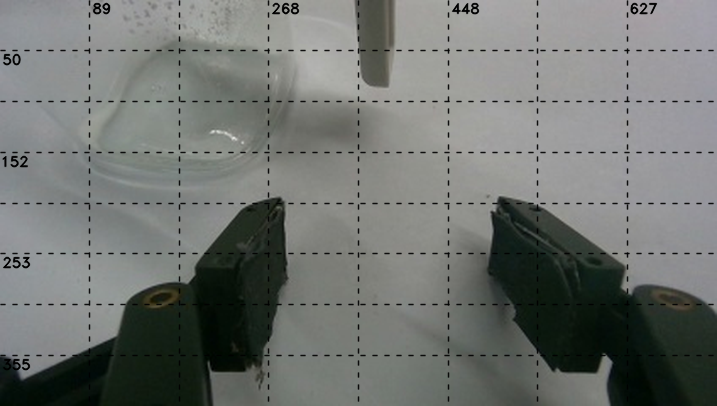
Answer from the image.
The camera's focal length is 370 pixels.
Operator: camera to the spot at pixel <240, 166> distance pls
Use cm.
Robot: 12.8 cm
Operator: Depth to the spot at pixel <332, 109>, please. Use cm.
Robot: 14.1 cm
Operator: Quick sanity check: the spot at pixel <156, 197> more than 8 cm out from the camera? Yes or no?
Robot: Yes
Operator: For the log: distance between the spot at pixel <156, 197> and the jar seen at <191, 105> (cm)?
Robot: 4.1 cm
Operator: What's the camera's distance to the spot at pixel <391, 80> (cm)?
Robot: 14.8 cm
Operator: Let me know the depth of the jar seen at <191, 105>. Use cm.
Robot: 14.3 cm
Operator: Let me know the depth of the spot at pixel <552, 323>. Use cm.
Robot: 6.9 cm
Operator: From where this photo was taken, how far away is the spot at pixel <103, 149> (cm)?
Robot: 13.3 cm
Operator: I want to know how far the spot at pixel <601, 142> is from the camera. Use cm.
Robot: 13.0 cm
